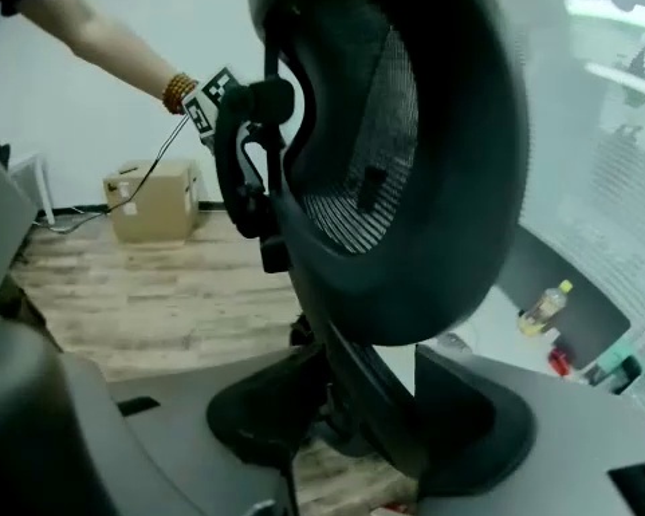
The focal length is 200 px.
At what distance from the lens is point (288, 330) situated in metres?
1.148

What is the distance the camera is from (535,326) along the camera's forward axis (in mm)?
393

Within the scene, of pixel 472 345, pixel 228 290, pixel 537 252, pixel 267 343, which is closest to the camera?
pixel 472 345

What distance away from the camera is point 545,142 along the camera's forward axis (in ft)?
1.255

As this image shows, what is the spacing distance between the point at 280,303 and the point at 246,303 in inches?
8.36

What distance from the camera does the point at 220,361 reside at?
959 millimetres

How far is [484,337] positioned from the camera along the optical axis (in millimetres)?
423

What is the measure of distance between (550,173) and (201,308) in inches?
70.14

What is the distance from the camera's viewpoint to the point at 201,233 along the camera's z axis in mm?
1661

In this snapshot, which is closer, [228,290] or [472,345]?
[472,345]

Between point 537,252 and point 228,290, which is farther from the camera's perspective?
point 228,290

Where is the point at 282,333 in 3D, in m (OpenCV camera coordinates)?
(-0.233, 0.420, 1.132)

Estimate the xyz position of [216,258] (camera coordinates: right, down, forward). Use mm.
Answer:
(-789, 6, 1486)

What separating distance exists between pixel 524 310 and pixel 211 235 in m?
2.050

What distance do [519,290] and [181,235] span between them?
7.093 ft

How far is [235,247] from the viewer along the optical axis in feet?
5.285

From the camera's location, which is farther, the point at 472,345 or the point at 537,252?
the point at 537,252

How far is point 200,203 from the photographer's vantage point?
6.088 feet

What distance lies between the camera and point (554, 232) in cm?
40.4

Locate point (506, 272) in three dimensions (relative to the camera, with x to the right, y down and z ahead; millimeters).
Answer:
(682, 67, 569)

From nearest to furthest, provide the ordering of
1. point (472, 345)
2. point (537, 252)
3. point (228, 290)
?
point (472, 345) → point (537, 252) → point (228, 290)

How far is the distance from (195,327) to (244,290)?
37.6 cm

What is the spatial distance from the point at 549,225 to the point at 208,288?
5.738ft
